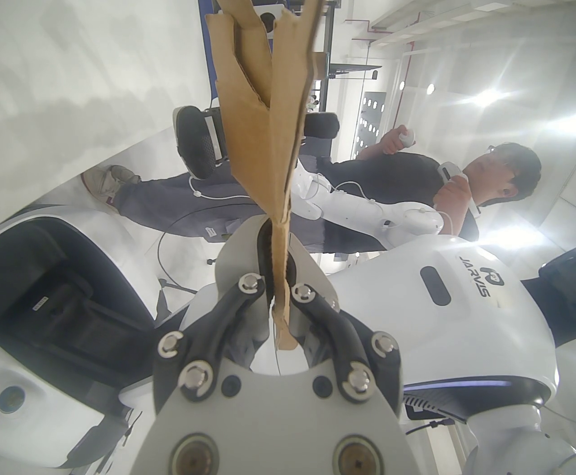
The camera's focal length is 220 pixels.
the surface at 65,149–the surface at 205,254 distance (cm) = 194.3
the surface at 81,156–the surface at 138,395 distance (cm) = 57.4
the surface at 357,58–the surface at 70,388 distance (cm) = 724.0
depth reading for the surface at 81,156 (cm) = 22.3
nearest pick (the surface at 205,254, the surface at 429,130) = surface at 205,254
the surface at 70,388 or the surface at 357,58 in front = surface at 70,388
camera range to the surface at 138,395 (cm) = 49.5
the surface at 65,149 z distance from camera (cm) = 20.2
